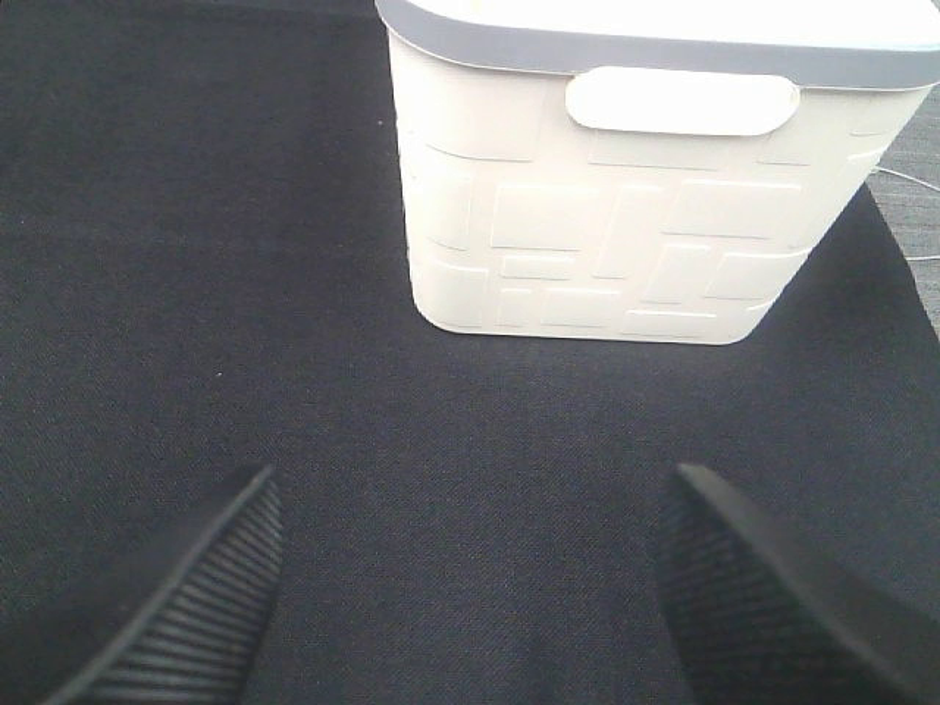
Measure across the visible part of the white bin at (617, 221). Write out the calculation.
Real size ≈ 20.8 cm
Edge pixels: (401, 172), (870, 172)
Size in the image = 870 − 401 = 469 px
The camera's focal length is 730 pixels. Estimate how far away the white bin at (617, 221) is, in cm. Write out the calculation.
Distance = focal length × real size ÷ size in the image = 730 × 20.8 ÷ 469 = 32.4 cm
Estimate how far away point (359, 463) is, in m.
0.390
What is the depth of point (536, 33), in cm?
26.5
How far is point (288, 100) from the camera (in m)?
0.580
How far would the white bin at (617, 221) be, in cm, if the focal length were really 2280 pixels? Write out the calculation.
Distance = focal length × real size ÷ size in the image = 2280 × 20.8 ÷ 469 = 101.1 cm
